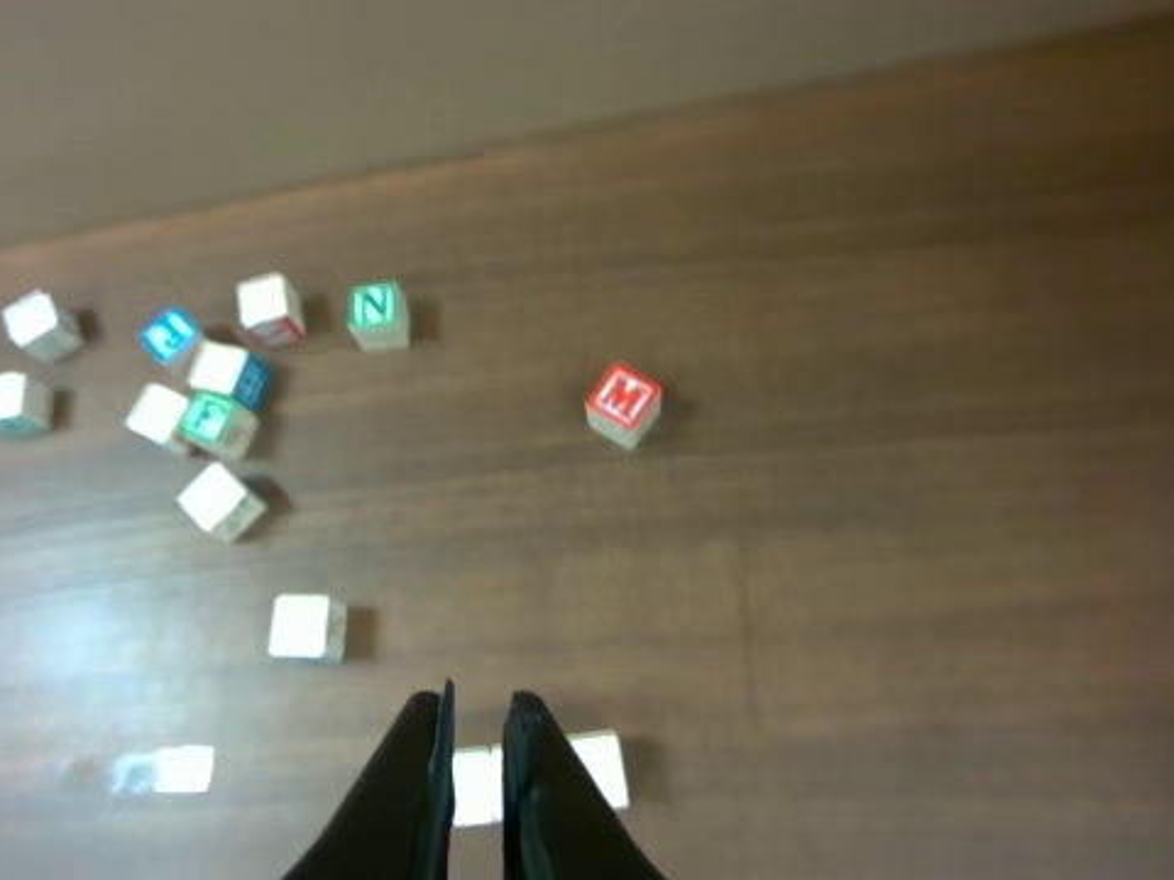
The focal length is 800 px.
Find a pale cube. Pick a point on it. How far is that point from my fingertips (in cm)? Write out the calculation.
Where the fingertips would meet: pixel (475, 728), depth ≈ 9.5 cm
Pale cube: pixel (13, 399), depth ≈ 50.4 cm
Forward = object depth − fingertip depth = 50.4 − 9.5 = 40.9 cm
Right of the fingertips ≈ -29.6 cm
Down from the fingertips ≈ -5.9 cm
Distance = √(forward² + right² + down²) = √(40.9² + (-29.6)² + (-5.9)²) = 50.8 cm
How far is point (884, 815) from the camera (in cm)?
35.5
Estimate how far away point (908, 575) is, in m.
0.391
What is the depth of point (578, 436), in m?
0.452
